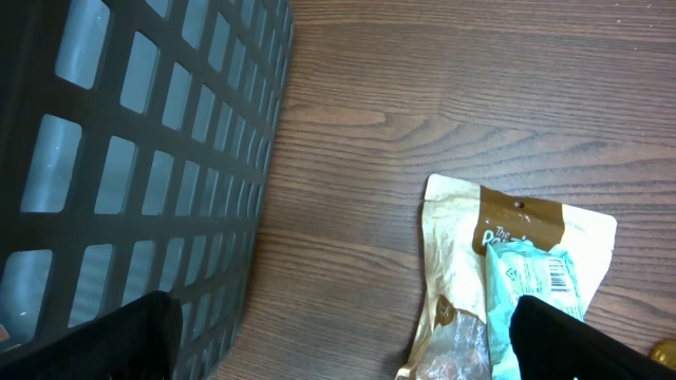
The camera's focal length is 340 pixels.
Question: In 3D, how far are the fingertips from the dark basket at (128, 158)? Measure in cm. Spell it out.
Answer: nine centimetres

